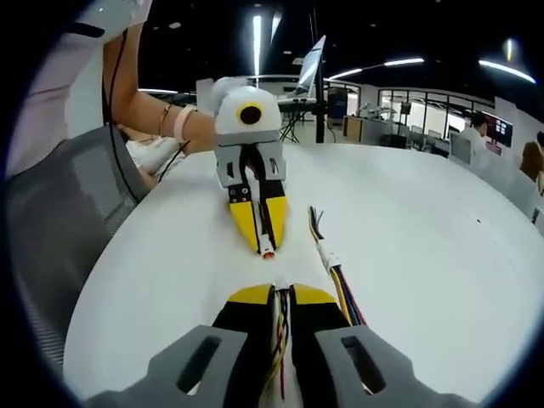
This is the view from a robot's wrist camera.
Find the distance between the spot at pixel (324, 175) and the camera.
[A] 13 inches
[B] 8 inches
[C] 3 inches
[D] 5 inches
[A]

Determine whether the spot at pixel (239, 102) is positioned farther from the camera than the spot at pixel (371, 280).
[A] No
[B] Yes
[B]

What is the true 3D distance from the spot at pixel (324, 175) to the spot at pixel (371, 280)?
[A] 6 inches
[B] 4 inches
[C] 9 inches
[C]

Depth of the spot at pixel (177, 201) from the viewer?
[A] 10 inches
[B] 15 inches
[C] 23 inches
[D] 34 inches
[A]

I want to know how far the spot at pixel (269, 59) is from the camera.
[A] 1190 inches
[B] 603 inches
[C] 305 inches
[D] 155 inches
[D]

